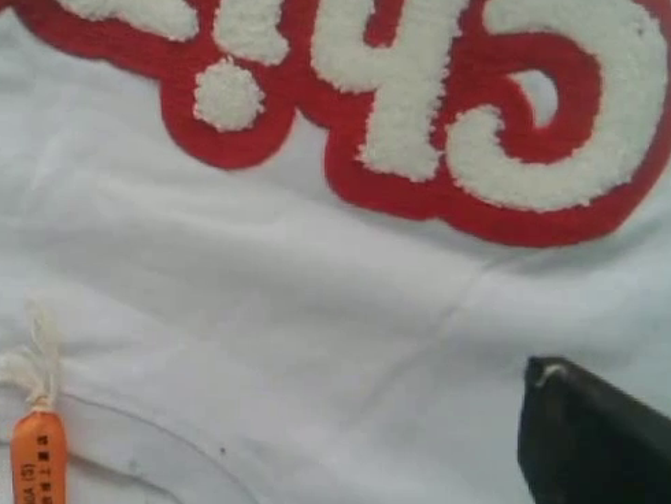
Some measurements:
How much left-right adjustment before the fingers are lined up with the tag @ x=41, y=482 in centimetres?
left by 6 cm
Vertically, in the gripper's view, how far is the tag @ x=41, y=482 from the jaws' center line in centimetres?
down by 6 cm
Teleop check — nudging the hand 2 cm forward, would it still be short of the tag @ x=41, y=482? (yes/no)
yes
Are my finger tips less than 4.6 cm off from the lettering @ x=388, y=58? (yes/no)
no
